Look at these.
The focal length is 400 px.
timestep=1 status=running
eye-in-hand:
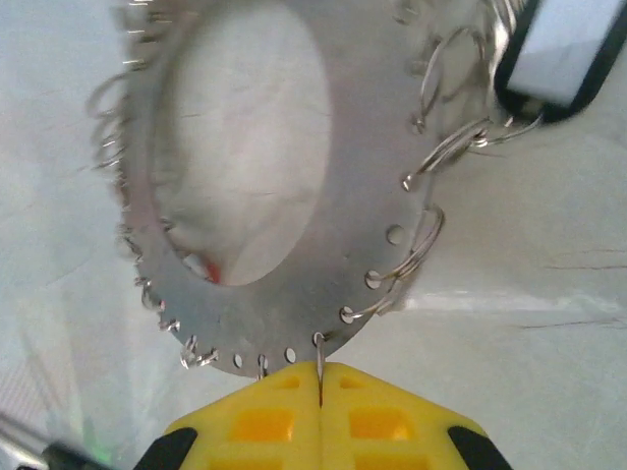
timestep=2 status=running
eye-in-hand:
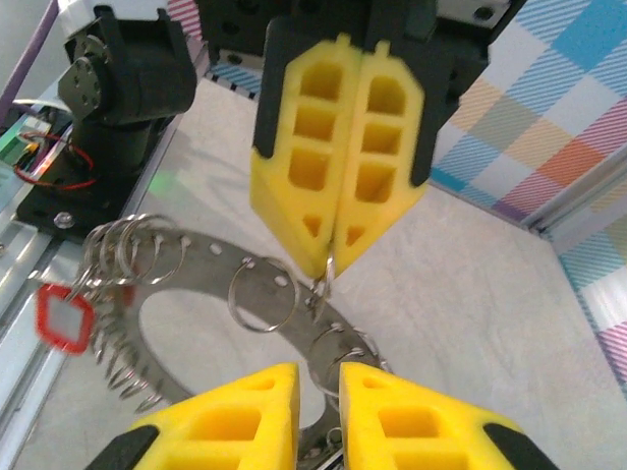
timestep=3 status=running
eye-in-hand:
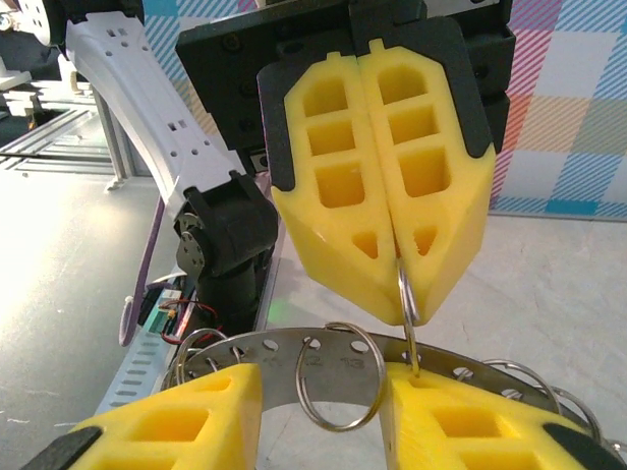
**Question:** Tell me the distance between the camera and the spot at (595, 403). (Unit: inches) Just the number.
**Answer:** 14.0

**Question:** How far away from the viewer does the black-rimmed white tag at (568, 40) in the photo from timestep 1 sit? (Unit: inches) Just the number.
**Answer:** 3.5

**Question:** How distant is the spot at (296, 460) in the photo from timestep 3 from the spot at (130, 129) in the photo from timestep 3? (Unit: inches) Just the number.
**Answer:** 12.6

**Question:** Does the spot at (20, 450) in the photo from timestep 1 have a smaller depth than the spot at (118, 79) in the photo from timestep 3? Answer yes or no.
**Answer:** No.

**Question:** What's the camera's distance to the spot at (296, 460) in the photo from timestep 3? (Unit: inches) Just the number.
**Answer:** 12.3

